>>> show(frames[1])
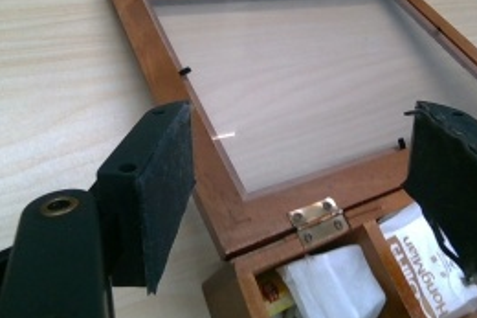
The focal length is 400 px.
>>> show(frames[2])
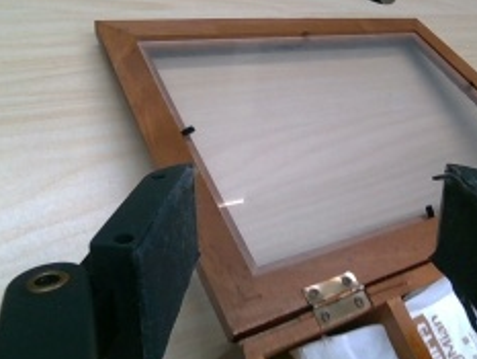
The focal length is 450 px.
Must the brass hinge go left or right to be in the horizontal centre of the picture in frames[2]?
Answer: left
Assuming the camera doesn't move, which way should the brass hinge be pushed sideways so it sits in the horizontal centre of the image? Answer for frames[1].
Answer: left
